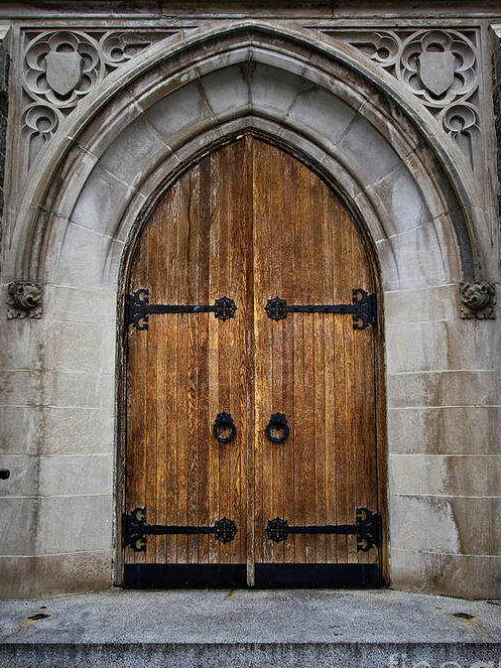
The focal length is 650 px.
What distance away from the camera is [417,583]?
4115 mm

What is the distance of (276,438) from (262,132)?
221 centimetres

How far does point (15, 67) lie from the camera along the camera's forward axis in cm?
440

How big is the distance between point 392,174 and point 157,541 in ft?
9.75

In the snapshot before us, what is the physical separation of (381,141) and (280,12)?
1120 mm

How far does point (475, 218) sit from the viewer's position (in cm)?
423

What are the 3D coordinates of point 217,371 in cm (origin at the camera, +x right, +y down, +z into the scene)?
(-23, 26, 449)

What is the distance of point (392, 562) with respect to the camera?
421cm

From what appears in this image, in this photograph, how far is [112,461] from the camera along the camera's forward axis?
4306 millimetres

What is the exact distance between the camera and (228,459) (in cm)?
442

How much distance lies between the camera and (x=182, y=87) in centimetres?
454

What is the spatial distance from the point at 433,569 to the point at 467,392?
1.14 meters

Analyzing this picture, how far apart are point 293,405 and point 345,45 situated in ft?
8.14

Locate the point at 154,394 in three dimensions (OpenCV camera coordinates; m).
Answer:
(-0.66, 0.42, 4.48)

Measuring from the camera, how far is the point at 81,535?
4.15 meters

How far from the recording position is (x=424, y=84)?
4.38m

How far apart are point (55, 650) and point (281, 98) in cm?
376

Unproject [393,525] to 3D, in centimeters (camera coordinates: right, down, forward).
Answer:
(94, 126, 425)
